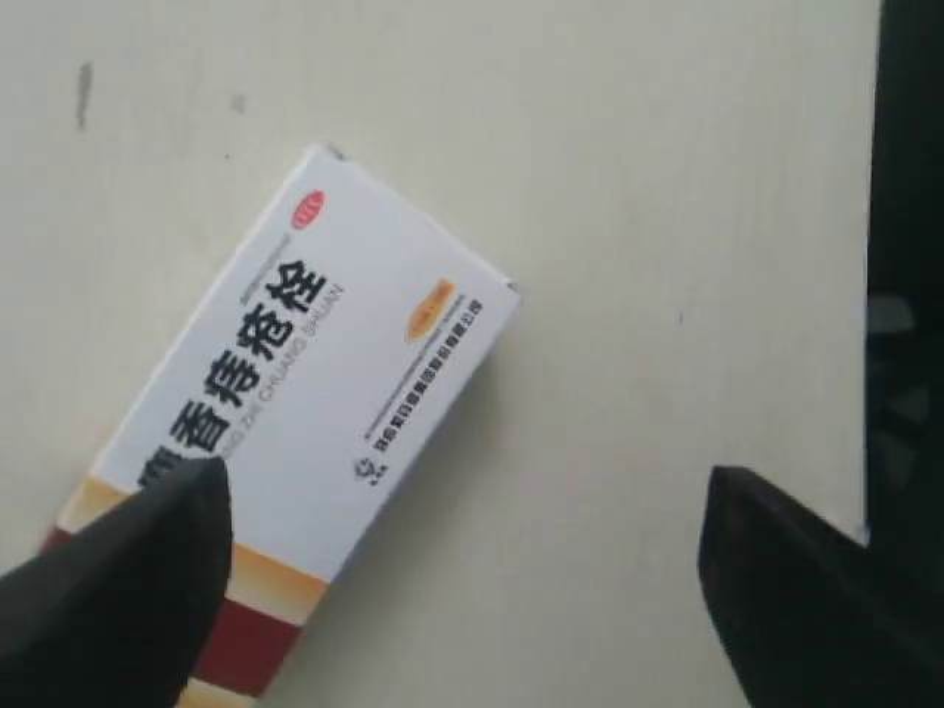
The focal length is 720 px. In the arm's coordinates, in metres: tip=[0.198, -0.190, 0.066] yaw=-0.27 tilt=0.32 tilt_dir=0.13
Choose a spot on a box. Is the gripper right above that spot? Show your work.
Box: pixel (345, 325)
Going straight down, the gripper lands at: (415, 415)
Offset right in the image ~ -0.014 m
Offset up in the image ~ 0.022 m
Image right, in the arm's axes = (cos(yaw), sin(yaw)) = (cos(-0.27), sin(-0.27)) = (0.964, -0.267)
Image up, in the arm's axes = (-sin(yaw), cos(yaw)) = (0.267, 0.964)
Move = offset right * image right + offset up * image up = -0.014 * (0.964, -0.267) + 0.022 * (0.267, 0.964) = (-0.008, 0.025) m
Target = tip + move = (0.198, -0.190) + (-0.008, 0.025) = (0.190, -0.165) m
Distance to move = sqrt((-0.008)**2 + 0.025**2) = 0.026 m
Lined up (within 0.02 m)? 0.026 >= 0.02, so no
